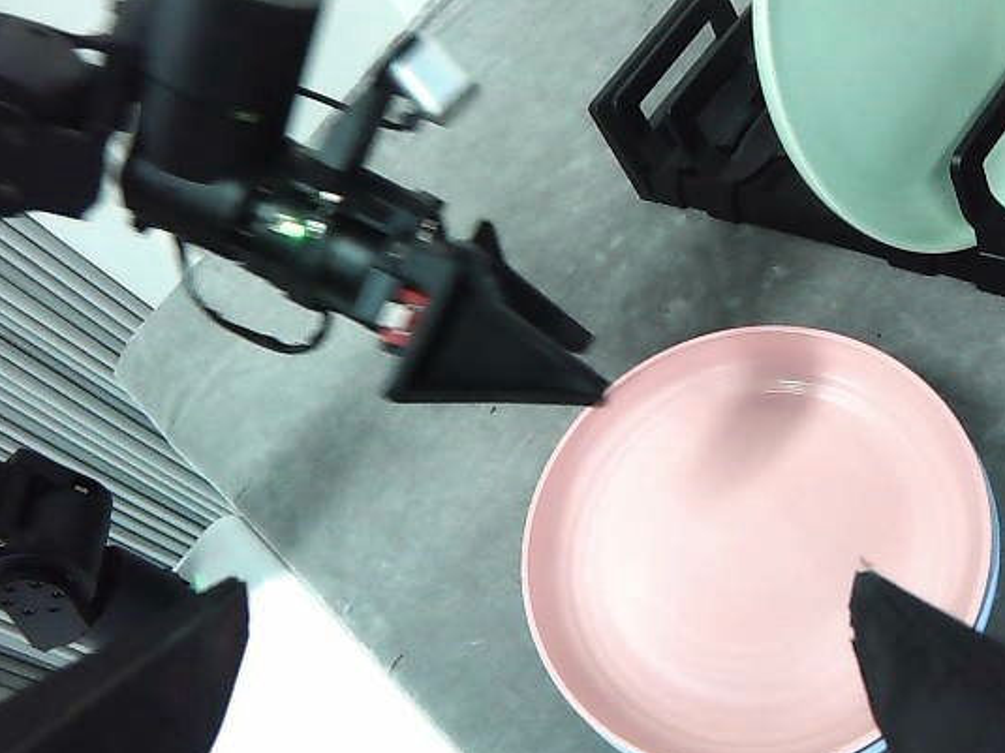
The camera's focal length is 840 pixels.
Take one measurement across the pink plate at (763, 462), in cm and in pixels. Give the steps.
Actual span ≈ 20.1 cm
Edge pixels: (601, 731), (902, 366)
Span in pixels = √((902 − 601)² + (731 − 366)²) = 473 px
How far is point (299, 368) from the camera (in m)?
0.665
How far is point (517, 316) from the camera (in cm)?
32.2
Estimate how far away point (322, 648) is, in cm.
49.4
